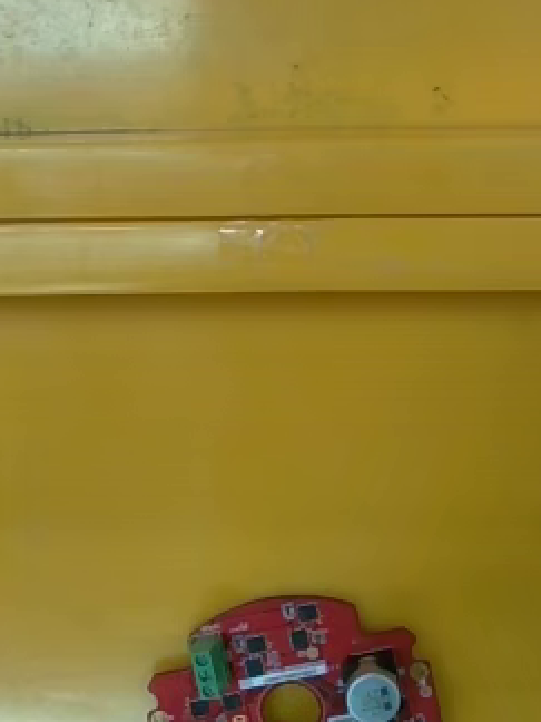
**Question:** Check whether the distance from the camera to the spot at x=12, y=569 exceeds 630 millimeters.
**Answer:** no

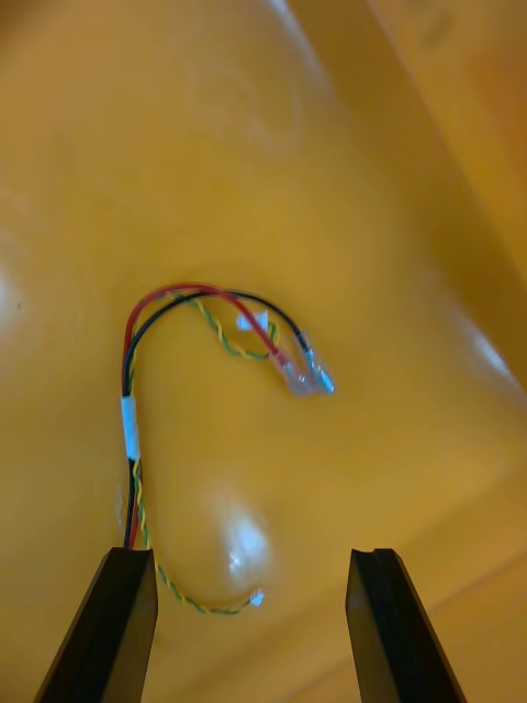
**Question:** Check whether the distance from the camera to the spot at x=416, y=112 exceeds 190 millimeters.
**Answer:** no

